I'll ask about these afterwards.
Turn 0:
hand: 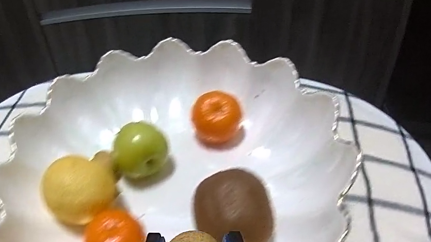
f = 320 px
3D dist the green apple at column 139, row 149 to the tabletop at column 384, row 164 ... 9.4 inches.
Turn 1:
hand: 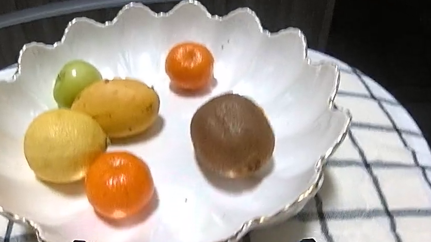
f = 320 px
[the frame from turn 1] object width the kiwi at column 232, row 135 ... 2.2 inches.
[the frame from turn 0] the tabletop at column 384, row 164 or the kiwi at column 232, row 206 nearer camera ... The kiwi.
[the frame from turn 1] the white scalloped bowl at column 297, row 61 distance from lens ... 10.4 inches.
